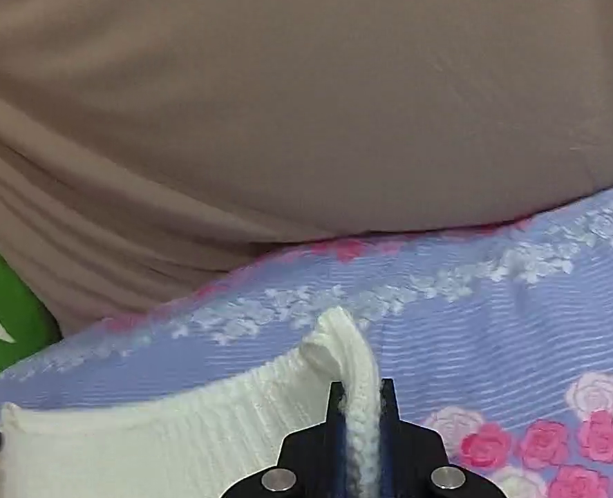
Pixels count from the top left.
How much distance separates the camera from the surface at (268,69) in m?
0.368
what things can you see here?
brown cloth, white ribbed knit fabric, blue floral sheet, green item, black gripper
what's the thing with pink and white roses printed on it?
a floral bed sheet or similar fabric
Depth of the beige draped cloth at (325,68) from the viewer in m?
0.360
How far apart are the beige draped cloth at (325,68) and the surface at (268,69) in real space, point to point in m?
0.052
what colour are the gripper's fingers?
the gripper's fingers are black.
